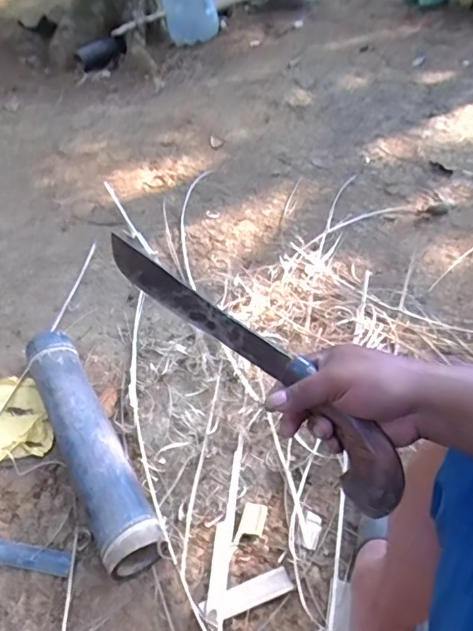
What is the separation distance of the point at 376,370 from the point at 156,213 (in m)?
1.160

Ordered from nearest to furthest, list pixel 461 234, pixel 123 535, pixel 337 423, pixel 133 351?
1. pixel 337 423
2. pixel 123 535
3. pixel 133 351
4. pixel 461 234

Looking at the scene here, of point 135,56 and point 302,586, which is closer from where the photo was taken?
point 302,586

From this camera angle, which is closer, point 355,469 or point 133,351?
point 355,469

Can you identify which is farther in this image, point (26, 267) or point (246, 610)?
point (26, 267)

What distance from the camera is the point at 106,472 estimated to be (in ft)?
2.515

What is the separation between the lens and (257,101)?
1952mm

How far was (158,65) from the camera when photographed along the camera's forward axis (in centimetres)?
240.9

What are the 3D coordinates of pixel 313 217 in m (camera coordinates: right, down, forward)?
(0.223, -0.284, 1.424)

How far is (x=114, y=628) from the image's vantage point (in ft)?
2.321

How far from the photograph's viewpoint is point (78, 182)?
1569 millimetres

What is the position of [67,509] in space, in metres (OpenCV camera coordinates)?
(-0.283, 0.325, 0.823)

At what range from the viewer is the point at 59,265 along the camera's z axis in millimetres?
1259

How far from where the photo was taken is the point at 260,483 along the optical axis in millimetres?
850

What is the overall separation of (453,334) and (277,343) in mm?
381

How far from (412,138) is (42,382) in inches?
62.27

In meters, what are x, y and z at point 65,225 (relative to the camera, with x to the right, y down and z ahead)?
(-0.485, -0.254, 1.394)

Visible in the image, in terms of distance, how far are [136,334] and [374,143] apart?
1.206 m

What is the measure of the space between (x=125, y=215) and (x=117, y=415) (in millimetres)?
684

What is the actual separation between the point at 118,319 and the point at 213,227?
1.392 ft

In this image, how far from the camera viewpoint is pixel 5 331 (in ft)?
3.634

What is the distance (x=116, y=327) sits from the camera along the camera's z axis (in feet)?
3.611

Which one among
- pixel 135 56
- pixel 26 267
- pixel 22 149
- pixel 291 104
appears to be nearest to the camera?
pixel 26 267
